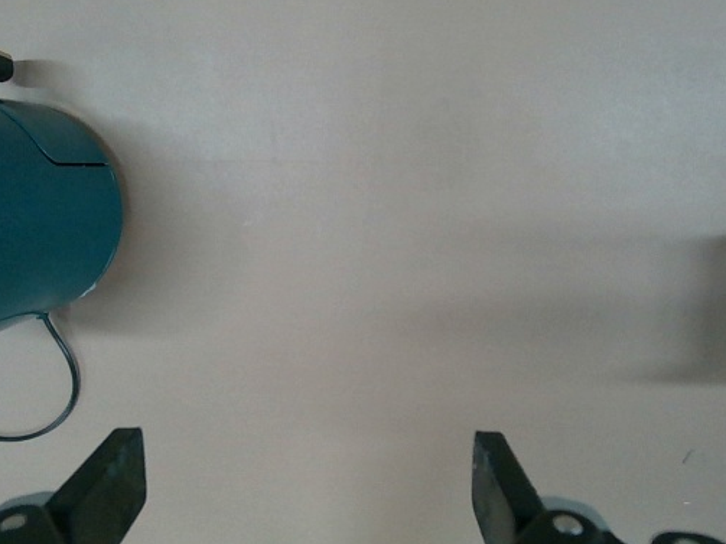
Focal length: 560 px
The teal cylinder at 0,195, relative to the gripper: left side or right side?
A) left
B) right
A) left
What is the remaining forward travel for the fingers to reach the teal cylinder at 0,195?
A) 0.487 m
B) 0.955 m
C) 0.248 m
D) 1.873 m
C) 0.248 m
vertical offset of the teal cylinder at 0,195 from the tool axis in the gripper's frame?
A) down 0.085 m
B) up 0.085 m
B) up 0.085 m
